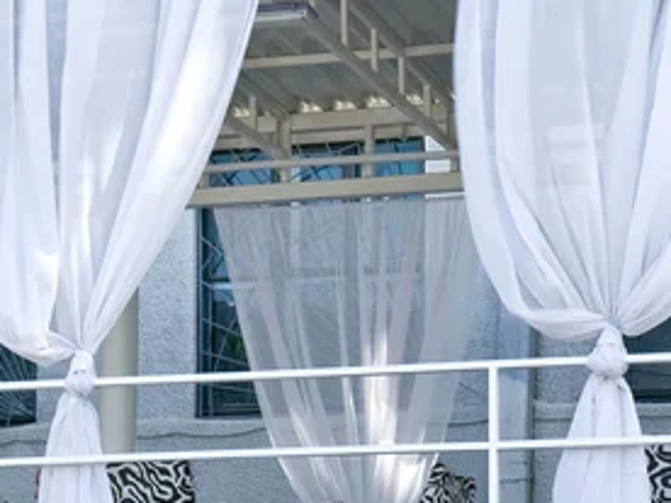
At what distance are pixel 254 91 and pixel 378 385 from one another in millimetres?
1774

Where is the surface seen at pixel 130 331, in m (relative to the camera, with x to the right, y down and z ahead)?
(-0.87, 0.34, 9.81)

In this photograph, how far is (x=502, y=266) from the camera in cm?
560

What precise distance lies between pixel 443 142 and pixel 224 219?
3.77ft

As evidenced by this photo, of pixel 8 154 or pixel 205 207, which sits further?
pixel 205 207

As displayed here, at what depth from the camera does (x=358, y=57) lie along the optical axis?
34.4ft

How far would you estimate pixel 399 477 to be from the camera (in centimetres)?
1013

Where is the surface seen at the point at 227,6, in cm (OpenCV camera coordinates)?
(-28, -64, 601)

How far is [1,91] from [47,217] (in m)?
0.39

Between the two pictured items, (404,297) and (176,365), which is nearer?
(404,297)

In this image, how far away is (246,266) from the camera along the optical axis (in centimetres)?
1116

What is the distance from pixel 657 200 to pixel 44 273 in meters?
1.63

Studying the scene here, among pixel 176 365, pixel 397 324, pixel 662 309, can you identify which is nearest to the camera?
pixel 662 309

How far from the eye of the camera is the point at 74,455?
5.87 m

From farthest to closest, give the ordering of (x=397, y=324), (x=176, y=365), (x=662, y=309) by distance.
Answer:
(x=176, y=365)
(x=397, y=324)
(x=662, y=309)

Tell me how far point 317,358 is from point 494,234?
5.33m

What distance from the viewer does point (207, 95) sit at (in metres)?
6.00

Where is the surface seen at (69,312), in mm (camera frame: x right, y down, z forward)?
(-689, 157, 5966)

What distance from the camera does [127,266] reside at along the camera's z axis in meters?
5.94

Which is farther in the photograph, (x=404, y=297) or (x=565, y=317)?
(x=404, y=297)

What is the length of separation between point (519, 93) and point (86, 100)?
119cm

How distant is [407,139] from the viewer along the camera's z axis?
1228 centimetres

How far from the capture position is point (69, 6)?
616 cm
